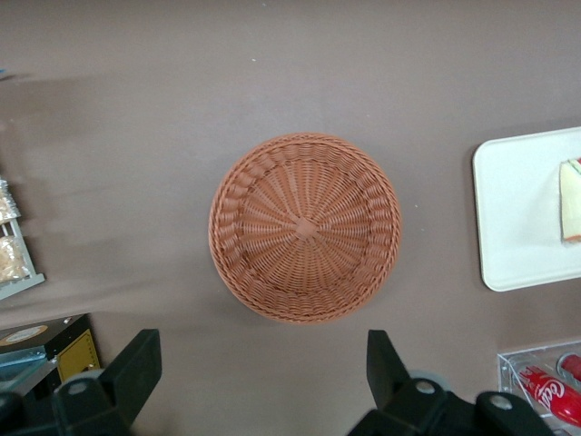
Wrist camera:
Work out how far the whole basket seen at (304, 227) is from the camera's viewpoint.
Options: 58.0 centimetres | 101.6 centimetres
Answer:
58.0 centimetres
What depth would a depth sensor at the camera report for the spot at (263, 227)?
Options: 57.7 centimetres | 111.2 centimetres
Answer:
57.7 centimetres
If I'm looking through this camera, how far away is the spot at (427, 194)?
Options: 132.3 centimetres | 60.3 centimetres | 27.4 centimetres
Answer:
60.3 centimetres
